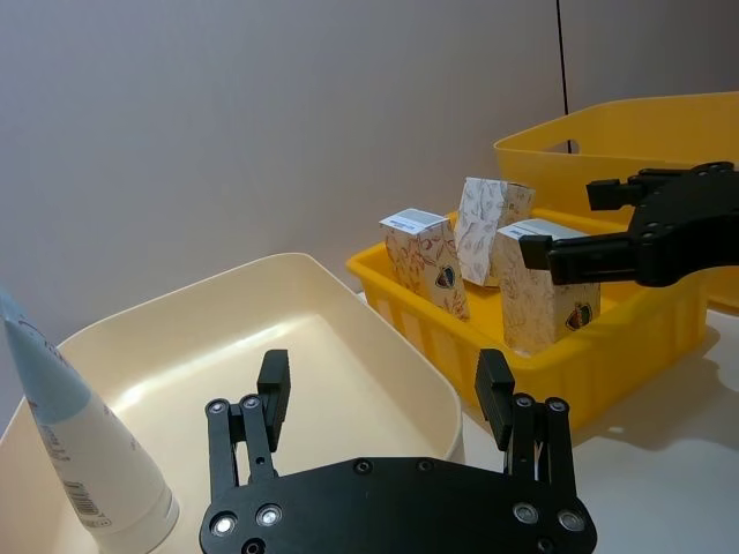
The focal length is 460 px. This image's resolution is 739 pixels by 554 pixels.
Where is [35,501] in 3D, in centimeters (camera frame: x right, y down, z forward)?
(-21.1, 14.1, 28.4)

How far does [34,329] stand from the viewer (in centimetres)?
21.9

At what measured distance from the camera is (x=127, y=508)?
0.259 meters

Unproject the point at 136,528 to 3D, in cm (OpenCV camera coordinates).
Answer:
(-13.7, 14.7, 26.6)

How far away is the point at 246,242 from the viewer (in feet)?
1.531

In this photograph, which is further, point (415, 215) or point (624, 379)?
point (415, 215)

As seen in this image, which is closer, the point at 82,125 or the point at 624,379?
the point at 624,379

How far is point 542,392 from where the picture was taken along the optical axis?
9.68 inches

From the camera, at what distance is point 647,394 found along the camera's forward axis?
289 mm

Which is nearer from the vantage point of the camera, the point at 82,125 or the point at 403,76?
the point at 82,125

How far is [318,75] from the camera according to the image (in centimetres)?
44.3

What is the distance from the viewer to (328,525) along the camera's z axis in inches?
4.38

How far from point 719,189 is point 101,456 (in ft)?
1.099

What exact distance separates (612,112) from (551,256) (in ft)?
1.420

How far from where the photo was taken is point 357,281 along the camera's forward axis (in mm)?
523

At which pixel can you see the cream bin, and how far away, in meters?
(232, 313), 0.468 meters

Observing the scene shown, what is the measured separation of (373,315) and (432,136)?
11.14 inches

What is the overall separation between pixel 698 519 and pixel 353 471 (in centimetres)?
19.8
